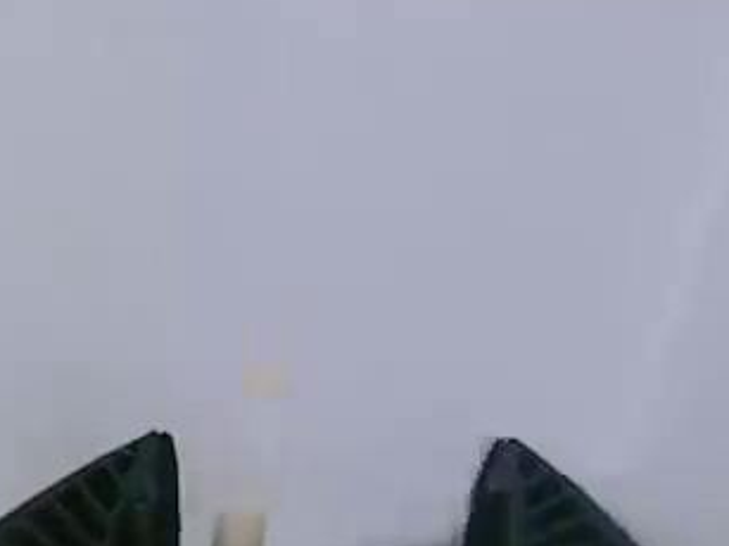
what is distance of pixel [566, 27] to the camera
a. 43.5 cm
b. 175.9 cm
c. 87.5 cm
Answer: a
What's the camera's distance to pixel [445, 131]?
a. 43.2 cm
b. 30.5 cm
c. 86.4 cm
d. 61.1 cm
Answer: a
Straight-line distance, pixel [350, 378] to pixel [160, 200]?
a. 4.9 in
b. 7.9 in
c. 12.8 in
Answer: a
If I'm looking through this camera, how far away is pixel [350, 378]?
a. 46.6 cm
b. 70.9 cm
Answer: a
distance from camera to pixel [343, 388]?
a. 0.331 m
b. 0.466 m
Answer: b
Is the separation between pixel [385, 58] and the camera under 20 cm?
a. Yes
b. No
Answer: b
